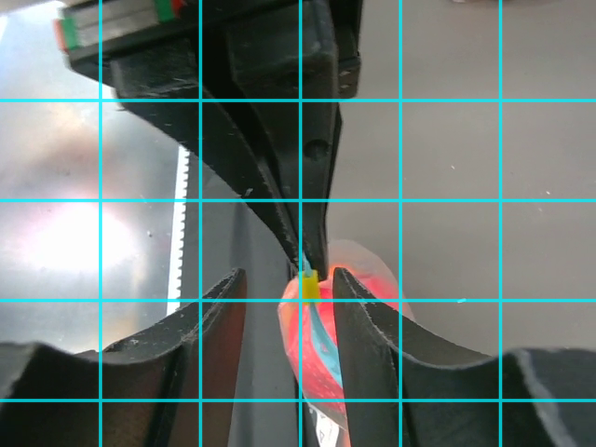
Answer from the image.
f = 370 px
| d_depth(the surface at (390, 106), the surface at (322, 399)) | 237 millimeters |
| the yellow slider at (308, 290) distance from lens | 160 millimeters |
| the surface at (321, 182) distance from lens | 128 millimeters |
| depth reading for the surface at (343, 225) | 381 millimeters |
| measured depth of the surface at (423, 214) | 371 millimeters |
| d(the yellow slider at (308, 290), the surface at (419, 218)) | 244 millimeters |
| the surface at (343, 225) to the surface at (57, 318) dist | 323 millimeters |
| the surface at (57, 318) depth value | 390 millimeters |
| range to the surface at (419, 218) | 370 millimeters |
